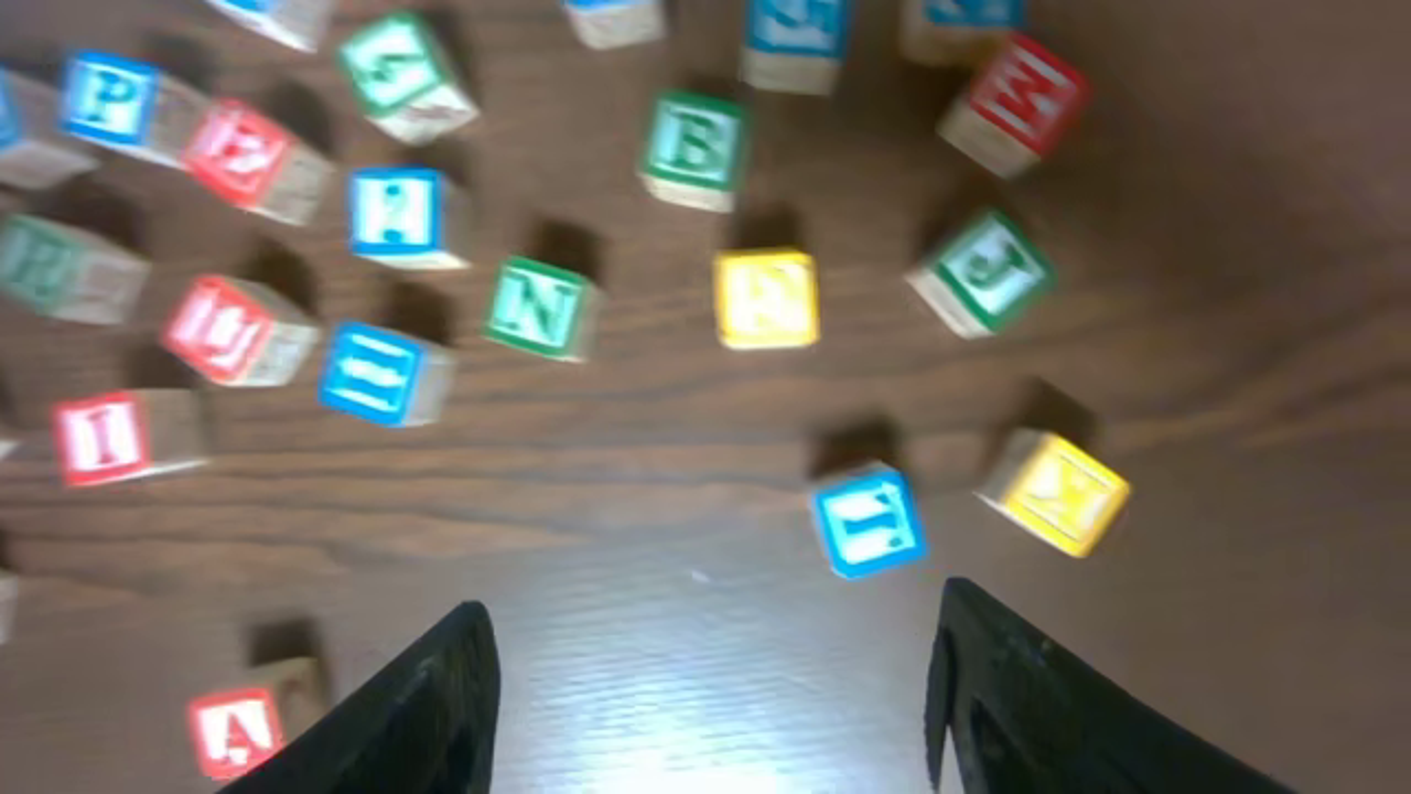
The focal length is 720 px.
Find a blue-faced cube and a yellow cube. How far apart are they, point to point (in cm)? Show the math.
Blue-faced cube: pixel (865, 508), depth: about 23.8 cm
Yellow cube: pixel (766, 285), depth: about 24.1 cm
Offset across the image: about 8.1 cm
Depth offset = 24.1 - 23.8 = 0.3 cm
Straight-line distance = sqrt(offset across the image^2 + depth offset^2) = sqrt(8.1^2 + 0.3^2) = 8.1 cm
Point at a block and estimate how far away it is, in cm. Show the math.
Pixel: (1017, 109)
Edge pixels: (977, 80), (1056, 139)
Span in pixels = sqrt((1056 - 977)^2 + (139 - 80)^2) = 99 px
Physical span: about 3.3 cm
Distance from the camera = focal length * physical span / span in pixels = 720 * 3.3 / 99 = 24.0 cm
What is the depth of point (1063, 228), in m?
0.263
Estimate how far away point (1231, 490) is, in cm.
26.1
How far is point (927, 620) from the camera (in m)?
0.269
